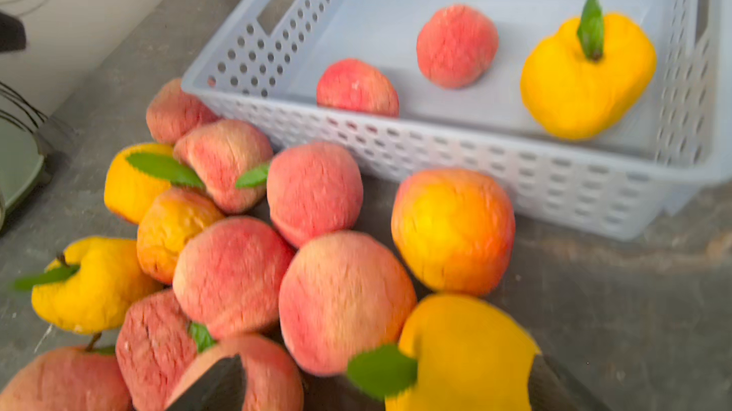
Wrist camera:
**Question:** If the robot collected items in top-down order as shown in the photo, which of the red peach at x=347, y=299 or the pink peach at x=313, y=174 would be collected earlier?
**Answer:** the pink peach

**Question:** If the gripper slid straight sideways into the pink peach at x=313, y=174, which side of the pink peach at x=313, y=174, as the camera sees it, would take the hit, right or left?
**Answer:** right

